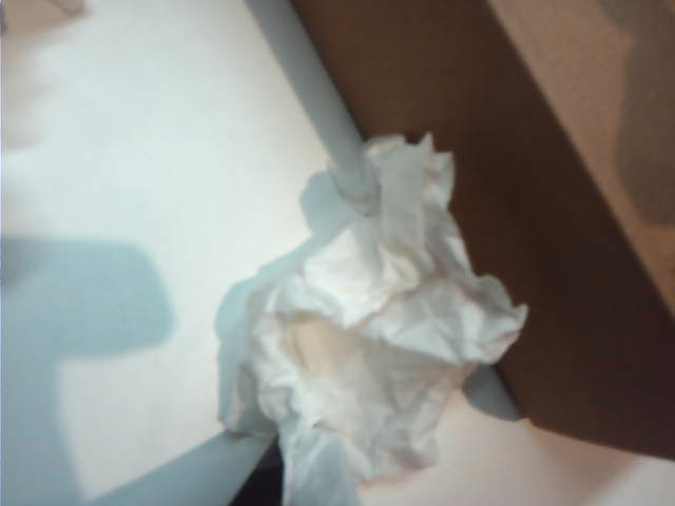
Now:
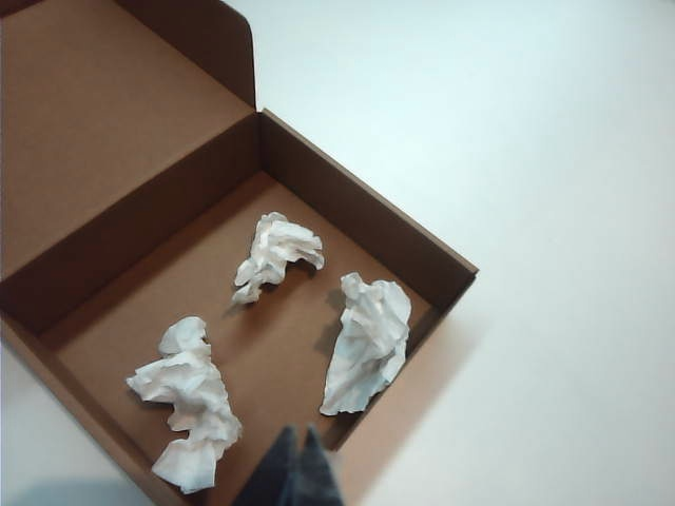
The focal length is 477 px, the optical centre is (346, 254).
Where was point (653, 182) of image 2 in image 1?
out of view
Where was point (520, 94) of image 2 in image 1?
out of view
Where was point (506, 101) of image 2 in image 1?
out of view
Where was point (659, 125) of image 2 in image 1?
out of view
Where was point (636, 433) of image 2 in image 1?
out of view
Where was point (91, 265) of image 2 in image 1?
out of view
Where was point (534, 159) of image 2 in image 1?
out of view
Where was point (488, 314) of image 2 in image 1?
out of view
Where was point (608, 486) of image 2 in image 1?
out of view
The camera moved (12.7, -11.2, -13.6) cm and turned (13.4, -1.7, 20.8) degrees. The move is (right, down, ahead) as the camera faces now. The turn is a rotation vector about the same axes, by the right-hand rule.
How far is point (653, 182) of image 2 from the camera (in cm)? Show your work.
Match in image 1: out of view, so can't triangulate
Depth ~ 42.9 cm
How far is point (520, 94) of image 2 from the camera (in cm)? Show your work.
Match in image 1: out of view, so can't triangulate
Depth ~ 46.0 cm
